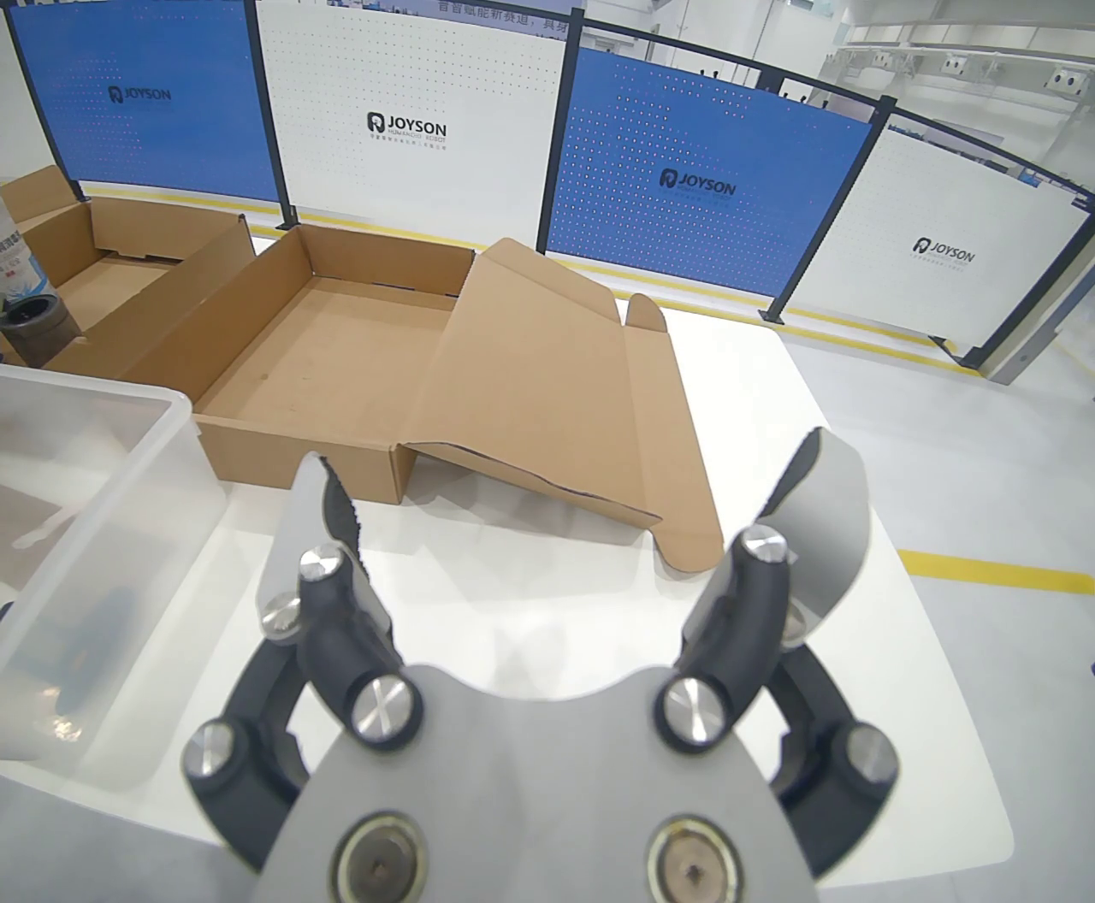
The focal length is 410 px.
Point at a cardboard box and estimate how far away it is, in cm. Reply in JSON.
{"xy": [344, 346], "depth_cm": 42.7}
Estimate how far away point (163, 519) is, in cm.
22.1
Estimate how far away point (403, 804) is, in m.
0.049
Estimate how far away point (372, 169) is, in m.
2.152
